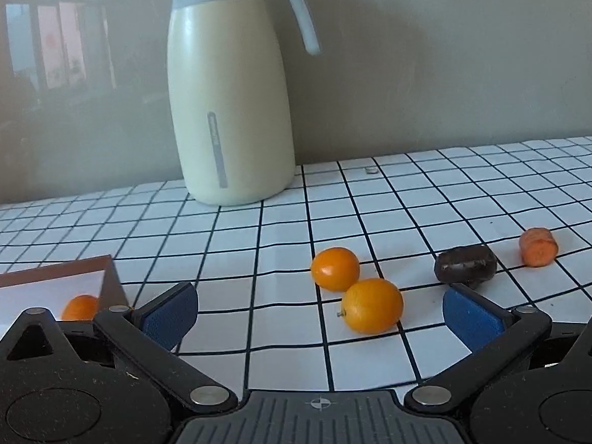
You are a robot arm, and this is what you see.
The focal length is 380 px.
[request] To grasp the orange at (370, 303), what opening width is needed?
(A) 1.4 inches (B) 0.7 inches
[reply] A
[request] Which one is less deep in the scene, the cream thermos jug at (224, 59) or the dark wrinkled fruit at (466, 264)?
(A) the cream thermos jug (B) the dark wrinkled fruit
[reply] B
[request] Estimate how far the orange at (370, 303) lies from the cream thermos jug at (224, 59) in the physical scene.
(A) 18.6 inches (B) 33.0 inches (C) 10.5 inches (D) 58.5 inches
[reply] C
